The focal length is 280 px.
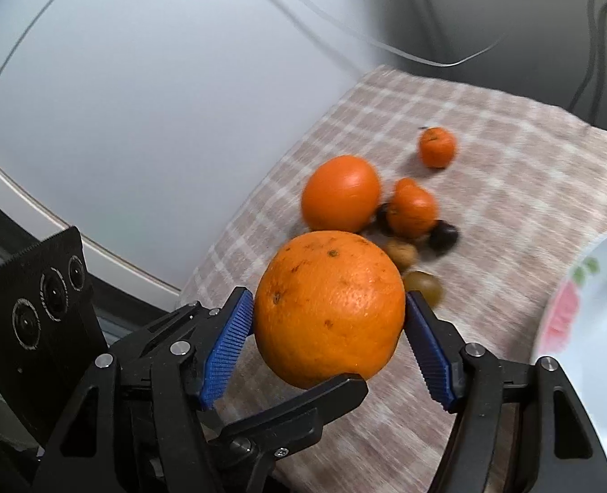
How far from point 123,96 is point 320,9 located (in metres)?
0.276

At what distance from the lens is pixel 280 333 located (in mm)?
103

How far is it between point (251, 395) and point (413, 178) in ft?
0.913

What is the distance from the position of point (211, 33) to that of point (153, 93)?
9.7 cm

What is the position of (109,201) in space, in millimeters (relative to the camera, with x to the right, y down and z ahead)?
(-245, -50, 282)

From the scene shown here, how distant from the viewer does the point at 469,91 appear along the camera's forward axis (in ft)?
0.856

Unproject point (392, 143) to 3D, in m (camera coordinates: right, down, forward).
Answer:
(0.106, -0.123, 0.303)

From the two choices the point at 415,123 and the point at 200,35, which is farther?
the point at 415,123

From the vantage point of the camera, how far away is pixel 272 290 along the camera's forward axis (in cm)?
11.1

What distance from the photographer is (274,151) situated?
14.00 inches

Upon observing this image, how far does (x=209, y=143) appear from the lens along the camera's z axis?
30.9 cm

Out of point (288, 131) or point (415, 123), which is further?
point (288, 131)

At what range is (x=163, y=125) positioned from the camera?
10.67 inches

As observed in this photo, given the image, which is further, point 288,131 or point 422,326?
point 288,131

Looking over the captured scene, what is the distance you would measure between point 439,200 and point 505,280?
0.328 ft

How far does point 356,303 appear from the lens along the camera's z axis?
9.7 centimetres

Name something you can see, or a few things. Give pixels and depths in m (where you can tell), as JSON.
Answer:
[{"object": "large speckled orange", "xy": [329, 307], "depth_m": 0.097}, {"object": "white flowered plate", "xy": [561, 312]}, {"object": "beige checked cloth", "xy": [524, 173], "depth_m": 0.185}, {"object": "white wall", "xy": [142, 73], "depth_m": 0.225}]

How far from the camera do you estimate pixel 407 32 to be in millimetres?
340
